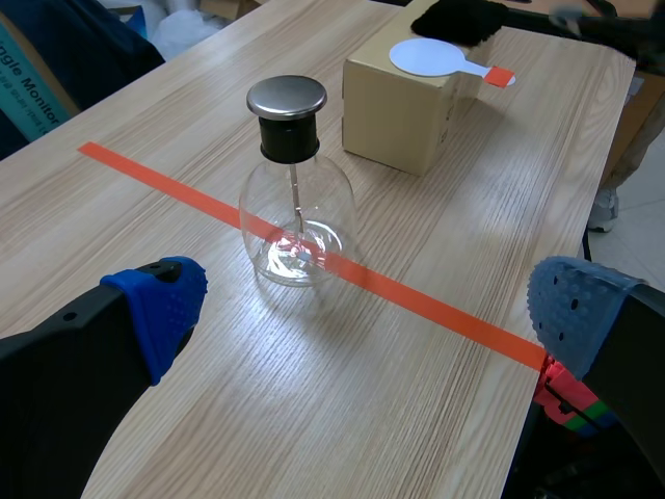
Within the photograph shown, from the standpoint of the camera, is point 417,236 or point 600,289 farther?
point 417,236

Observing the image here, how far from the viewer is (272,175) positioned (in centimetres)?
28.2

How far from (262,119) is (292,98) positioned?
2.2 centimetres

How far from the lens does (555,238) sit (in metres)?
0.369

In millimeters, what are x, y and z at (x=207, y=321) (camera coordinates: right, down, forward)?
(-103, 51, 328)

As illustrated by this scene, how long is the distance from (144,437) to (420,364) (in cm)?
19.8

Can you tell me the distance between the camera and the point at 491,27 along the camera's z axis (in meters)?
0.406

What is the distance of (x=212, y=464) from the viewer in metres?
0.264

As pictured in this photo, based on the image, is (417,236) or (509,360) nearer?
(509,360)

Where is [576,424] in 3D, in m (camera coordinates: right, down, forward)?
(0.178, 0.124, 0.300)

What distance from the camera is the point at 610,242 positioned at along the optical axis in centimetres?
133.6

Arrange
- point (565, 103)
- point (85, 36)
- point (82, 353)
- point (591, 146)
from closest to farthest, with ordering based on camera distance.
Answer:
point (82, 353) → point (591, 146) → point (565, 103) → point (85, 36)

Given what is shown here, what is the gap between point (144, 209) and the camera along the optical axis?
408mm

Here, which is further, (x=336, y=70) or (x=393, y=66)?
(x=336, y=70)

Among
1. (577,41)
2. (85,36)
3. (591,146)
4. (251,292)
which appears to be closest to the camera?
(251,292)

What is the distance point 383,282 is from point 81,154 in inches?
15.01

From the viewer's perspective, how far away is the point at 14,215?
16.04 inches

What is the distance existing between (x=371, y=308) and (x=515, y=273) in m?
0.128

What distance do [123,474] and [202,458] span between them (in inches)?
2.00

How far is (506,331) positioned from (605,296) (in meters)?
0.246

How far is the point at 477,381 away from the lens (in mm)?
292

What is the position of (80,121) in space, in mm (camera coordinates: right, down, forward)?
(-320, -172, 507)

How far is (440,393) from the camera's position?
0.287 meters
